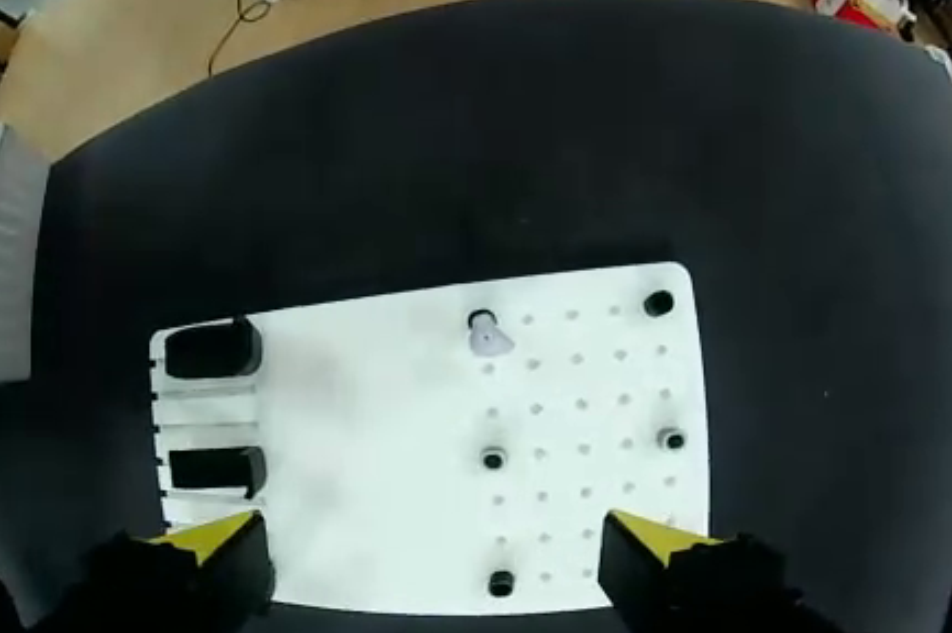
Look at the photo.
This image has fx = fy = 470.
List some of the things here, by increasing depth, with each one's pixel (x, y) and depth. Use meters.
grey plastic peg: [486, 339]; 0.173 m
white pegboard: [465, 449]; 0.206 m

